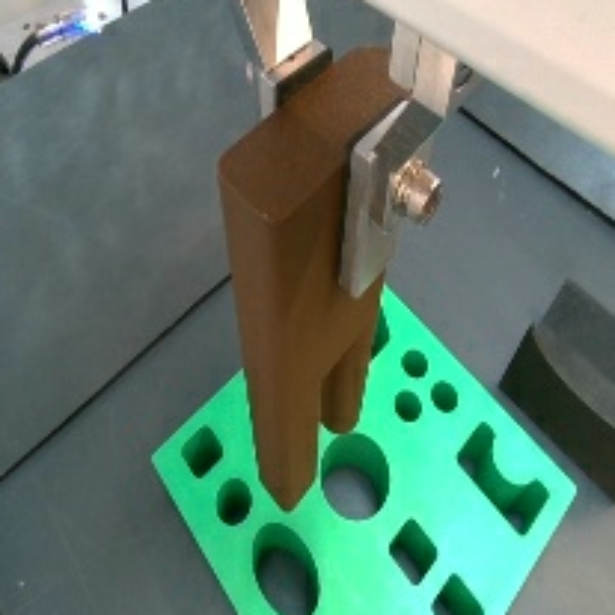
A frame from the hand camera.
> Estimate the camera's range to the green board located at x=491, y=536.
Roughly 33.4 cm
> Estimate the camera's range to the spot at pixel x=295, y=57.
Roughly 13.4 cm
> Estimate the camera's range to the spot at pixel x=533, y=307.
Roughly 49.0 cm
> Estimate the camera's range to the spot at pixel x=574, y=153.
Roughly 56.4 cm
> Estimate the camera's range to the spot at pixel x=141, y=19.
Roughly 43.6 cm
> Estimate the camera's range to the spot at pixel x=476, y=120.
Roughly 62.7 cm
